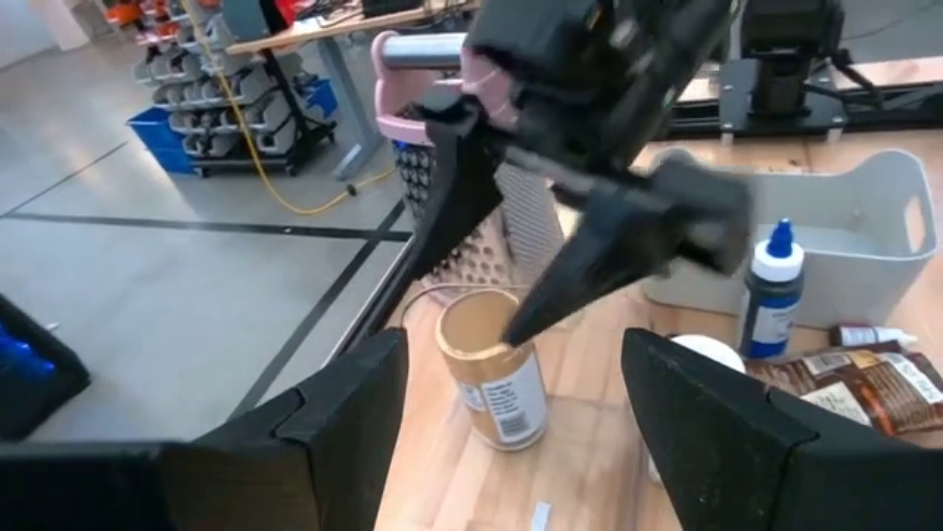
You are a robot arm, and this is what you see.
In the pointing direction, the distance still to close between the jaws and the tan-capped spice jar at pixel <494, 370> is 14.9 cm.
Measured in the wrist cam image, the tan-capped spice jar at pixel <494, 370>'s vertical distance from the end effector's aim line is 9.7 cm down.
